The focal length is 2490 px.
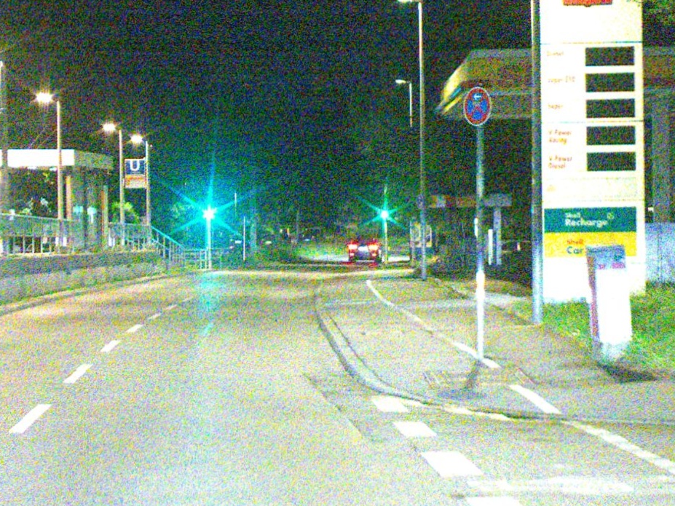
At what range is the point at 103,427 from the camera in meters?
18.9

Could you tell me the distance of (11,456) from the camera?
16.1m

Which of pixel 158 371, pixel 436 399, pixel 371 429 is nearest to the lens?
pixel 371 429

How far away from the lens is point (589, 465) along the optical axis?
52.9ft

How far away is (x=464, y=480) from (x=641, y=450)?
7.63 feet

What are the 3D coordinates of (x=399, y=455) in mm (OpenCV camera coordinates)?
(418, 1354, 16826)

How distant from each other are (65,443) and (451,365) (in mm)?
8995

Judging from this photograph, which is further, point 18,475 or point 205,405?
point 205,405

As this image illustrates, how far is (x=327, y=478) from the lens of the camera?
15.3 metres

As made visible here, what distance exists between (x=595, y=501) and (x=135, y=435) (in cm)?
497

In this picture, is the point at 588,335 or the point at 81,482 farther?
the point at 588,335

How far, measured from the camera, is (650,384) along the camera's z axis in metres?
23.0

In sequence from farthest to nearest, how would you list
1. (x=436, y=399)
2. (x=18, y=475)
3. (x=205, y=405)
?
(x=436, y=399)
(x=205, y=405)
(x=18, y=475)

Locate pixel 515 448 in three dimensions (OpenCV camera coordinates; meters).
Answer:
(1.23, 1.35, 17.33)

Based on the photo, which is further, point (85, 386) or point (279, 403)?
point (85, 386)

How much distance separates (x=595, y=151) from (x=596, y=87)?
3.27ft

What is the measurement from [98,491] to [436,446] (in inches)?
152

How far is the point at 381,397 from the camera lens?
22851mm

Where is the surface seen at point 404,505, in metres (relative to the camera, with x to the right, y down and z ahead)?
(0.37, 1.39, 13.82)

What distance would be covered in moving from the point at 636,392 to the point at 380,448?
5301mm

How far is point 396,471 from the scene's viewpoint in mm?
15778

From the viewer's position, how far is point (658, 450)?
17.1 m

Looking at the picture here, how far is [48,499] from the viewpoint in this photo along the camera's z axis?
13732mm
